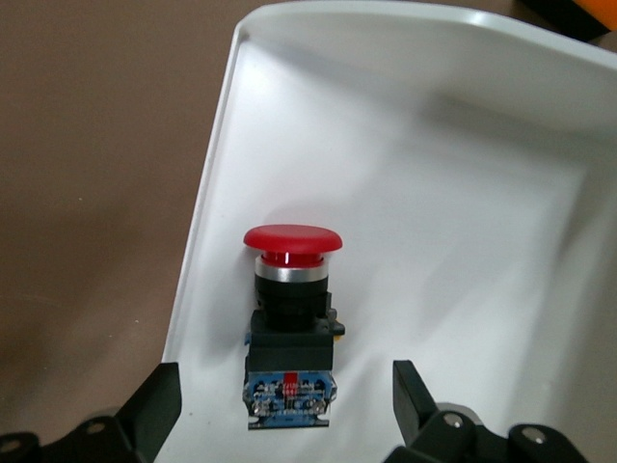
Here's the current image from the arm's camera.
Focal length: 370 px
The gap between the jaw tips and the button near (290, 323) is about 0.9 inches.
